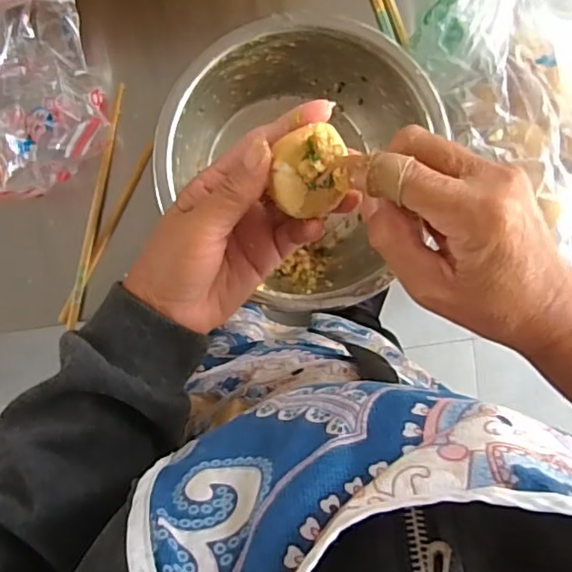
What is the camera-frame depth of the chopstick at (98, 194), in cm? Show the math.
Edge pixels: (124, 83), (67, 328)
Actual span parallel to the image plane ≈ 23.8 cm
Apparent span = √((124 − 67)² + (328 − 83)²) = 252 px
Focal length ≈ 580 px
Depth = focal length × actual span ÷ apparent span = 580 × 23.8 ÷ 252 = 54.8 cm
